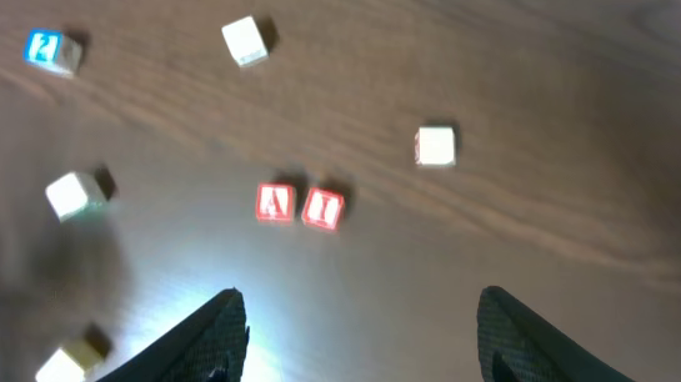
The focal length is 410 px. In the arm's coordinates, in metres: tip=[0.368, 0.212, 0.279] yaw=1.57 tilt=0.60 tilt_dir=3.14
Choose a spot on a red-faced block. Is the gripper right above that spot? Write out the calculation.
Red-faced block: pixel (275, 195)
Going straight down, the gripper lands at: (357, 261)
Error right in the image: about -0.073 m
Error up in the image: about 0.057 m
Image right, in the arm's axes = (cos(yaw), sin(yaw)) = (cos(1.57), sin(1.57)) = (0.001, 1.000)
Image up, in the arm's axes = (-sin(yaw), cos(yaw)) = (-1.000, 0.001)
Move = error right * image right + error up * image up = -0.073 * (0.001, 1.000) + 0.057 * (-1.000, 0.001) = (-0.057, -0.073) m
Target = tip + move = (0.368, 0.212) + (-0.057, -0.073) = (0.311, 0.139) m
Distance to move = sqrt((-0.057)^2 + (-0.073)^2) = 0.093 m
Lined up (within 0.02 m)? 0.093 >= 0.02, so no
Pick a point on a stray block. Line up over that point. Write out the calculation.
Stray block: pixel (436, 142)
Going straight down, the gripper lands at: (357, 261)
Error right in the image: about 0.071 m
Error up in the image: about 0.105 m
Image right, in the arm's axes = (cos(yaw), sin(yaw)) = (cos(1.57), sin(1.57)) = (0.001, 1.000)
Image up, in the arm's axes = (-sin(yaw), cos(yaw)) = (-1.000, 0.001)
Move = error right * image right + error up * image up = 0.071 * (0.001, 1.000) + 0.105 * (-1.000, 0.001) = (-0.105, 0.071) m
Target = tip + move = (0.368, 0.212) + (-0.105, 0.071) = (0.263, 0.283) m
Distance to move = sqrt((-0.105)^2 + 0.071^2) = 0.127 m
Lined up to begin with (within 0.02 m)? 0.127 >= 0.02, so no
